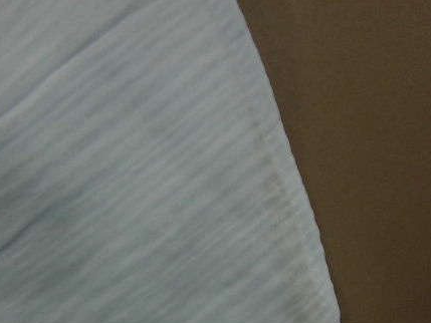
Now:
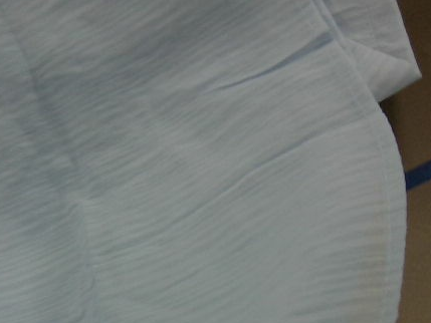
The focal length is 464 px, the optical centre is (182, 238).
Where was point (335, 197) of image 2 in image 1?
out of view
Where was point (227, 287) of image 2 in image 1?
out of view
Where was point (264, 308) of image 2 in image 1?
out of view
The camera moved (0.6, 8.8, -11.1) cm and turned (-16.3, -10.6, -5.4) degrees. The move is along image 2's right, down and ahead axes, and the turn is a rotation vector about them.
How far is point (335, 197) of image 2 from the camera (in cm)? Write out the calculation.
In image 1: out of view, so can't triangulate
Depth by eye ≈ 20.4 cm
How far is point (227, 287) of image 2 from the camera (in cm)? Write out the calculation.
In image 1: out of view, so can't triangulate
Depth by eye ≈ 21.4 cm
